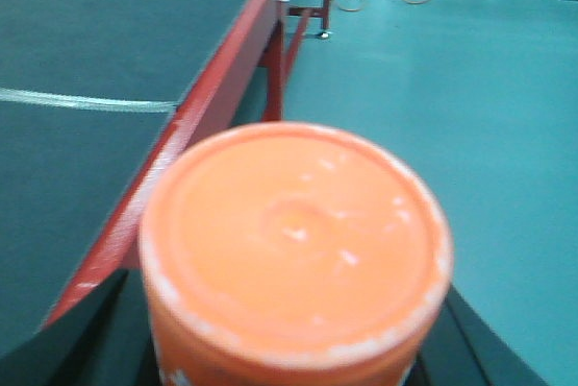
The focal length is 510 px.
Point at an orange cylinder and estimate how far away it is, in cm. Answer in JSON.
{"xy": [296, 248], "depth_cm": 8.1}
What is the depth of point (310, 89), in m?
3.02
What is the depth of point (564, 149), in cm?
245.2
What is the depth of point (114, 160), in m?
0.62
